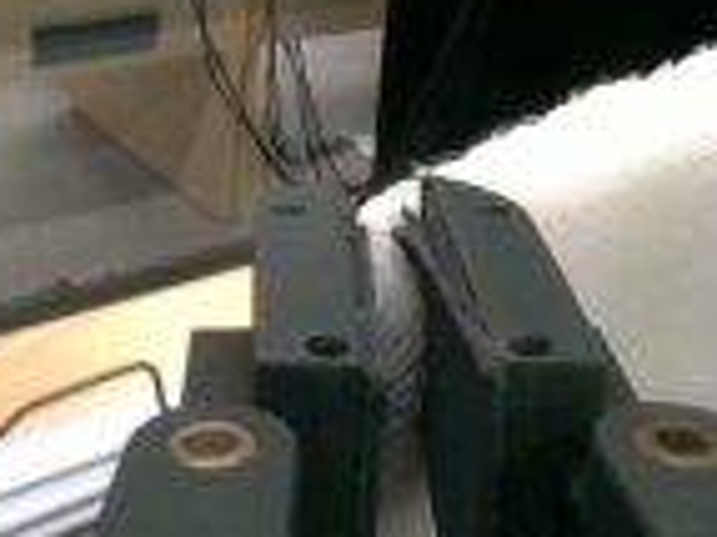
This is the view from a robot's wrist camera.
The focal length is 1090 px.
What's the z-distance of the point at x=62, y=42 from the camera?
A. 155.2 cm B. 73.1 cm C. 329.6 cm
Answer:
A
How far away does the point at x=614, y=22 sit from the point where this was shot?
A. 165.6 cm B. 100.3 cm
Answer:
A
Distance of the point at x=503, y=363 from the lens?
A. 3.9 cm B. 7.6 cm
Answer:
B
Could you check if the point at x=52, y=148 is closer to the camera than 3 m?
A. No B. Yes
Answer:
B
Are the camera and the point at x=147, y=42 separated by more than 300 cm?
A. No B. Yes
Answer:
A
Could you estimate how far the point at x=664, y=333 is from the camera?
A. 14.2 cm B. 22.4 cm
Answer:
A
